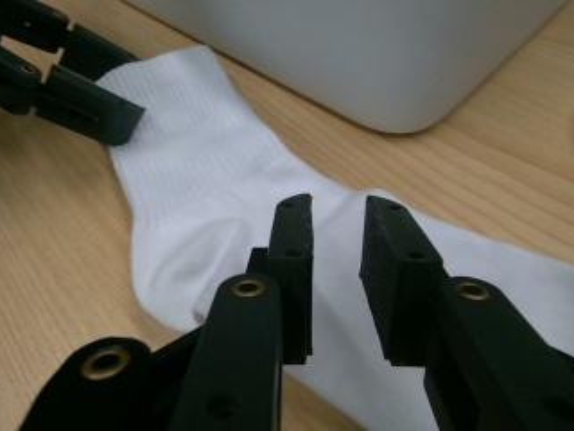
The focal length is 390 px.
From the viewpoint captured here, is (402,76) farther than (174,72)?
No

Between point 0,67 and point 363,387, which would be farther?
point 0,67

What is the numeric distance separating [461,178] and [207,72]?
14.6cm

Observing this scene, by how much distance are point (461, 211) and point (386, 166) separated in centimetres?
4.0

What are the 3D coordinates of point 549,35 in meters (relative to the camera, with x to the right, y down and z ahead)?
(0.162, -0.111, 0.231)

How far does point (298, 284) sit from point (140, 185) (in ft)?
0.436

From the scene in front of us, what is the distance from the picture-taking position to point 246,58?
0.229 metres

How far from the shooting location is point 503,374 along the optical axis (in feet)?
0.168

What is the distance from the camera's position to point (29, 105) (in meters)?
0.174

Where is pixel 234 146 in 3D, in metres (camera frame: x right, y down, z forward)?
(-0.026, -0.034, 0.192)

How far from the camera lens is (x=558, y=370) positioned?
2.02 inches

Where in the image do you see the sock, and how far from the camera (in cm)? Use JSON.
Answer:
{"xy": [196, 180], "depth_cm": 18.3}

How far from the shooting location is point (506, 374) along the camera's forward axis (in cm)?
5.1

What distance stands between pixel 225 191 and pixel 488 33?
5.43 inches

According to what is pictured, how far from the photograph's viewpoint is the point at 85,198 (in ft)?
0.628

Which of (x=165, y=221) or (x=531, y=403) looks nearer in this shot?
(x=531, y=403)

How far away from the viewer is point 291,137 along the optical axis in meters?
0.202

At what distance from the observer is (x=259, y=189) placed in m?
0.178
